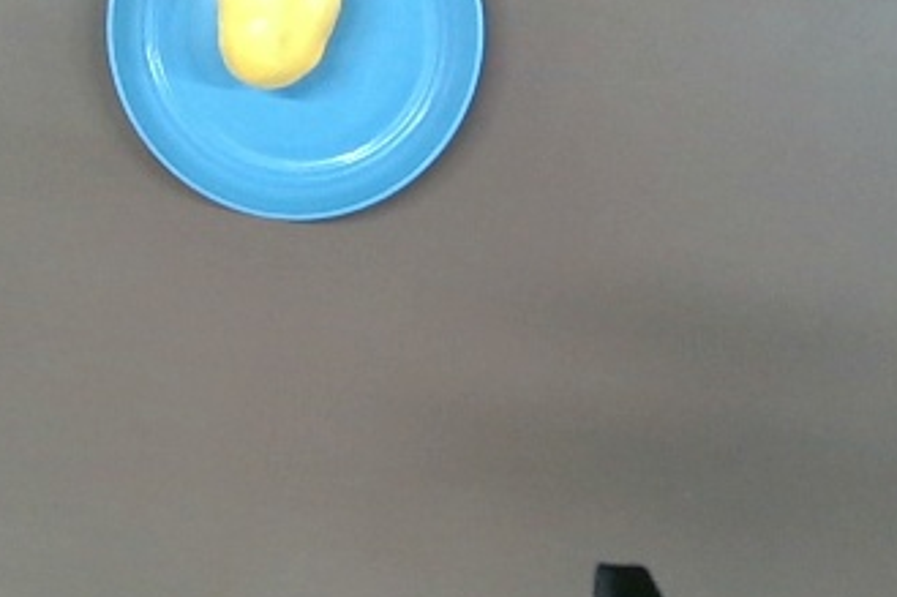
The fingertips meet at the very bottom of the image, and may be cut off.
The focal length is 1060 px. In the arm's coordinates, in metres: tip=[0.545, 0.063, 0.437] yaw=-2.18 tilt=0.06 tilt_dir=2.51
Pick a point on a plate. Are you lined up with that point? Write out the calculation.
Plate: pixel (328, 145)
Spot straight below the gripper: (335, 175)
Gap right in the picture ≈ -0.004 m
Gap up in the picture ≈ 0.017 m
Picture right, in the arm's axes = (cos(yaw), sin(yaw)) = (cos(-2.18), sin(-2.18)) = (-0.572, -0.820)
Picture up, in the arm's axes = (-sin(yaw), cos(yaw)) = (0.820, -0.572)
Move = gap right × picture right + gap up × picture up = -0.004 × (-0.572, -0.820) + 0.017 × (0.820, -0.572) = (0.016, -0.006) m
Target = tip + move = (0.545, 0.063) + (0.016, -0.006) = (0.561, 0.057) m
Distance to move = √(0.016² + (-0.006)²) = 0.017 m
Lined up (within 0.02 m)? 0.017 < 0.02, so yes
